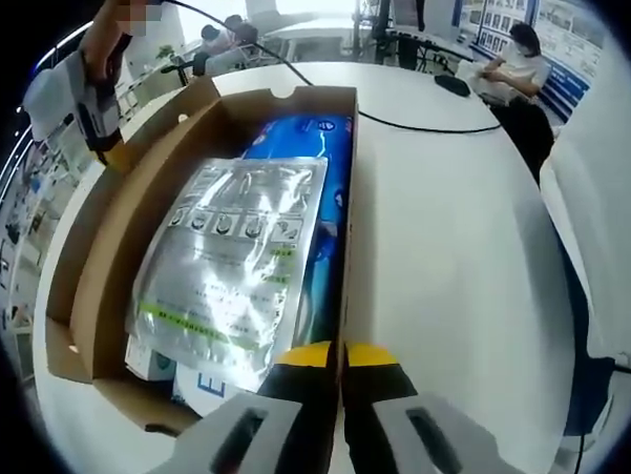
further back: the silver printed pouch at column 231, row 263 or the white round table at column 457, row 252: white round table
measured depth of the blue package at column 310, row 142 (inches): 7
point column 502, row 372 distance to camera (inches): 4
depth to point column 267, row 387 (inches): 3
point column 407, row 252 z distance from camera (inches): 7
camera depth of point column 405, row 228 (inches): 8
